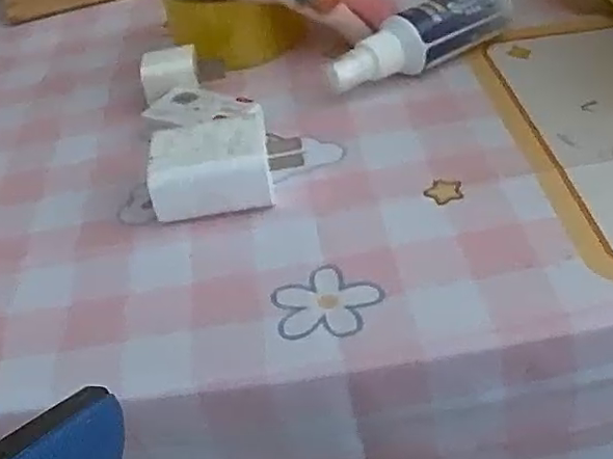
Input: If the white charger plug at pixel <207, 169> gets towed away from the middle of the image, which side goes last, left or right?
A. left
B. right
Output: B. right
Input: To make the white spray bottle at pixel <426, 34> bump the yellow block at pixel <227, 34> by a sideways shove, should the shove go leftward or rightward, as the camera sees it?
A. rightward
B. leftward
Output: B. leftward
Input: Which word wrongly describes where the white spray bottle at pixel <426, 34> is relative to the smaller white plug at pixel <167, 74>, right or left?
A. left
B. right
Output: A. left
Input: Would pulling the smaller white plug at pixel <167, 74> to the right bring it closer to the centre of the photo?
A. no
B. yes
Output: B. yes
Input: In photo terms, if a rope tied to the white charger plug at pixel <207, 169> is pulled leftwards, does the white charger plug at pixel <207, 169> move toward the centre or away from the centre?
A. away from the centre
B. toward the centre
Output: A. away from the centre
